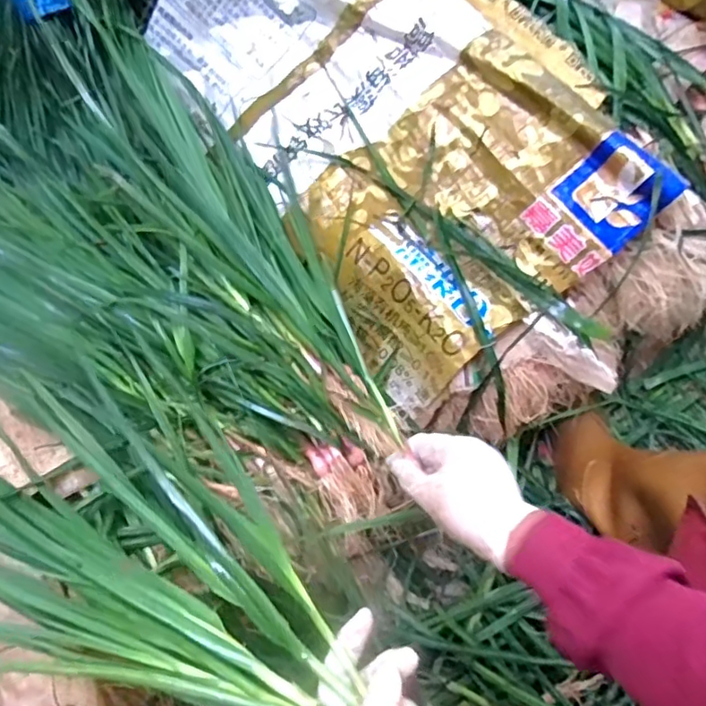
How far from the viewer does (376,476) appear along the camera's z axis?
1.943 ft

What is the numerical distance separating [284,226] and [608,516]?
47.1cm

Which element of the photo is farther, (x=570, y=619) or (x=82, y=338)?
(x=82, y=338)

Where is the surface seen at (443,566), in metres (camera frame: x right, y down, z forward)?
(0.102, 0.240, 0.689)

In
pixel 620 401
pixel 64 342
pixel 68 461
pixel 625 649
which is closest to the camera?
pixel 625 649

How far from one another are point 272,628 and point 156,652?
74 mm

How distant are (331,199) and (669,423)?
1.820ft

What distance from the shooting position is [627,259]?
26.04 inches

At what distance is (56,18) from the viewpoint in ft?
2.220

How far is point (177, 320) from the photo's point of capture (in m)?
0.585

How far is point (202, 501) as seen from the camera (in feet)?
1.576

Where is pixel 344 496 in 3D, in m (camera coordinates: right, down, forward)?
(-0.009, 0.140, 0.599)

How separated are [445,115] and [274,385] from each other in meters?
0.353

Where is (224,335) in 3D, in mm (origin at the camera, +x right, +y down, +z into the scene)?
(-129, -18, 605)

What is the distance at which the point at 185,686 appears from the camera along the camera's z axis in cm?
37.4

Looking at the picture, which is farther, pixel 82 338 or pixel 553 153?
pixel 553 153

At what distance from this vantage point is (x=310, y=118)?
0.686 meters

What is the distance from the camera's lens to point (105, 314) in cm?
59.2

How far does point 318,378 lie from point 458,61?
1.296 feet

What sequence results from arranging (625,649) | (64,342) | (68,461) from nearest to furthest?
(625,649)
(68,461)
(64,342)

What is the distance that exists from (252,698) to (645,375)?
2.424ft

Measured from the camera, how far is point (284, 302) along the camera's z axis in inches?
24.33

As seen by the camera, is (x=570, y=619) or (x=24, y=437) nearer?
(x=570, y=619)
